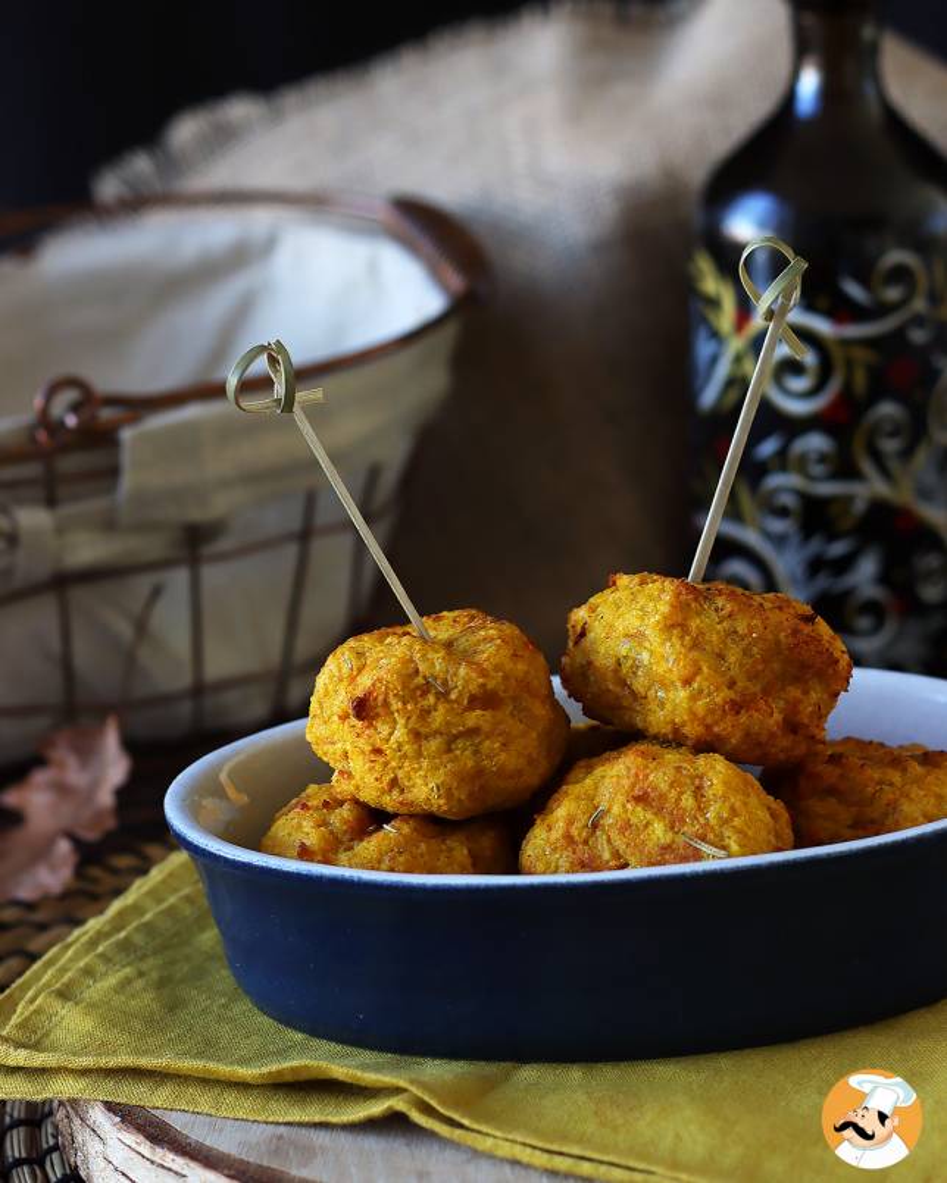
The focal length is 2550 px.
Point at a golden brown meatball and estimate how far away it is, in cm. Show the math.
Position in the image: (706, 666)
Endpoints: (571, 639), (838, 692)
Apparent size = sqrt((838 - 571)^2 + (692 - 639)^2) = 272 px
True size: about 4.7 cm
Depth = focal length * true size / apparent size = 2550 * 4.7 / 272 = 44.1 cm
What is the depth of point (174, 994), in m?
0.470
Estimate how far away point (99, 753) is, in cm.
62.3
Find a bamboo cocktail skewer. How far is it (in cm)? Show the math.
Position in the image: (760, 378)
Endpoints: (699, 581), (787, 246)
Apparent size = sqrt((787 - 699)^2 + (581 - 246)^2) = 346 px
True size: about 6.0 cm
Depth = focal length * true size / apparent size = 2550 * 6.0 / 346 = 44.2 cm
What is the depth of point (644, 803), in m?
0.424
